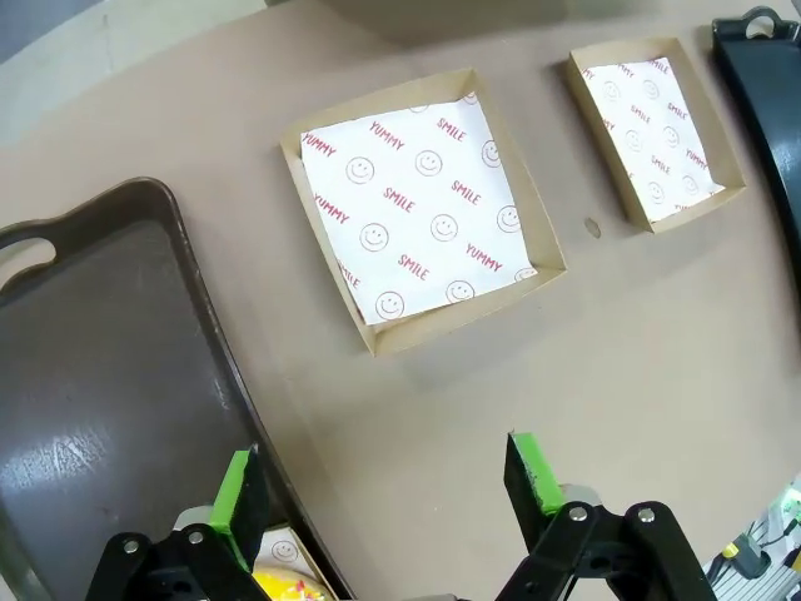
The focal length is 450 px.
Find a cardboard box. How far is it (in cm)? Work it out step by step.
Pixel: (391, 337)
Edges: (375, 92), (471, 321)
Size in the image = √((471 − 375)² + (321 − 92)²) = 248 px
True size ≈ 15.1 cm
Depth = focal length × true size ÷ size in the image = 450 × 15.1 ÷ 248 = 27.4 cm
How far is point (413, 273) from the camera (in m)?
0.283
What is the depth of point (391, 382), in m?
0.283
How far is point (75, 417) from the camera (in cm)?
25.2
